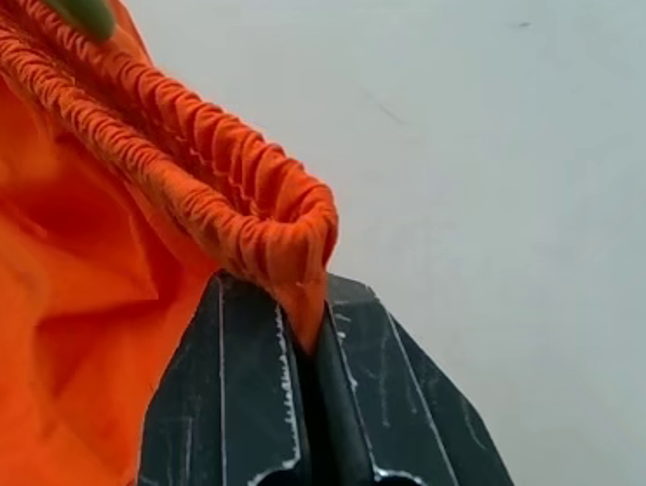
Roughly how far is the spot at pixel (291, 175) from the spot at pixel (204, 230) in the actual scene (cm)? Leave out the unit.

1.2

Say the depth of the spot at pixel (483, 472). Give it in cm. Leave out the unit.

6.3

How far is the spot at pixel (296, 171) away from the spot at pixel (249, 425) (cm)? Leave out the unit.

3.1

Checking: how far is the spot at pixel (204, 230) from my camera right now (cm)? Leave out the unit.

7.4

